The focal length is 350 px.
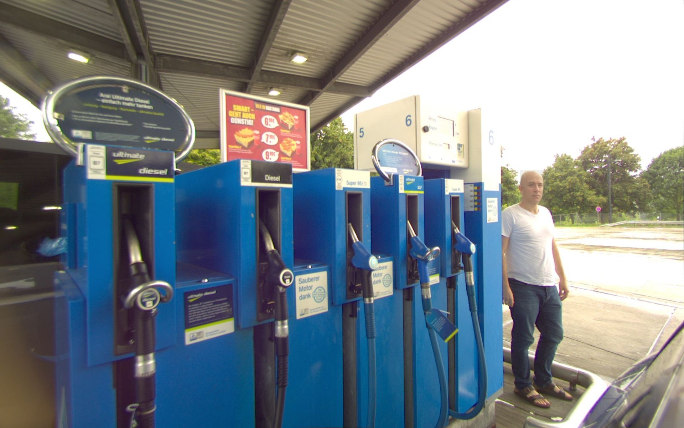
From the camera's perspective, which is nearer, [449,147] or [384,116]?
[449,147]

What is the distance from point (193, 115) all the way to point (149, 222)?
0.50m

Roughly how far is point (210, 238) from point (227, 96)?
1232mm

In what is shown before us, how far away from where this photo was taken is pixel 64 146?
6.59 feet

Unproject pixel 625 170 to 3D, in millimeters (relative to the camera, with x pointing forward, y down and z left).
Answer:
(48186, -5191, -39218)

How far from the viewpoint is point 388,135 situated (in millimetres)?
2031

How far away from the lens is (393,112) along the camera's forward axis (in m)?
2.09

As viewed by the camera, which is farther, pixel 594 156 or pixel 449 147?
pixel 594 156

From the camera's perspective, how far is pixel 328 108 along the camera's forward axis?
1610mm

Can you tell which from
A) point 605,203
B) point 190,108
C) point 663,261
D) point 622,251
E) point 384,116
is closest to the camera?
point 190,108

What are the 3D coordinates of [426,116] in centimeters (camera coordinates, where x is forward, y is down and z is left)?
(180, -46, -45)

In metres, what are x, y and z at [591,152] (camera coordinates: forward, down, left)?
(49.83, -7.75, -35.85)

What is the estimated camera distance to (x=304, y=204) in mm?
1564

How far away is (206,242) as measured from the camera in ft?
7.82

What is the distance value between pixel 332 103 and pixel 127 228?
0.98 m

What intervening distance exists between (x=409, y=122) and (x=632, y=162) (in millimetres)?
60656

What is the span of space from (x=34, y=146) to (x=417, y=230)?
26596mm

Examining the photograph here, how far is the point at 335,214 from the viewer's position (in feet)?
6.50

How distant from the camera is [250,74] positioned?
1.46 m

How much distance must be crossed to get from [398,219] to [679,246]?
20044mm

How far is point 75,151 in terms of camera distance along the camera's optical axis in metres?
2.01

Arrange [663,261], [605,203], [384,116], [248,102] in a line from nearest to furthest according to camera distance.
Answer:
1. [248,102]
2. [384,116]
3. [663,261]
4. [605,203]

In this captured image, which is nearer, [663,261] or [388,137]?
[388,137]
